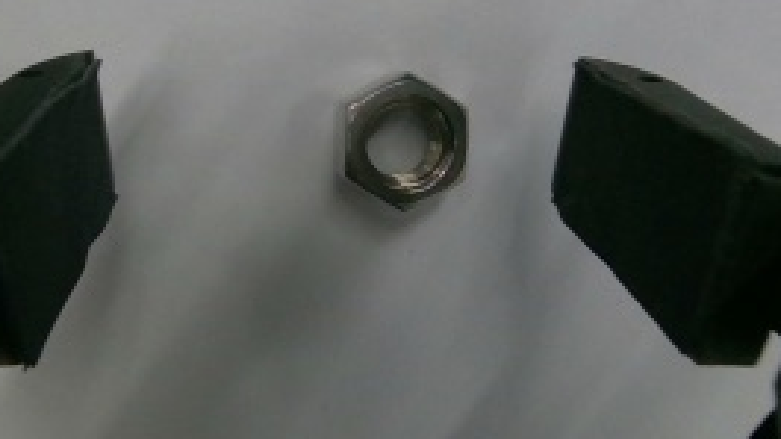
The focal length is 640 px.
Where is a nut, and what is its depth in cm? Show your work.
Location: (405, 95)
Opposite edges: (405, 75), (405, 207)
Span in the image = 207 − 75 = 132 px
Actual span ≈ 2.2 cm
Depth = focal length × actual span / span in the image = 640 × 2.2 / 132 = 10.7 cm
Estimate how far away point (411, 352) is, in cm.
12.0
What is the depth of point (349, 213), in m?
0.118
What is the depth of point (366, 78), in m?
0.116
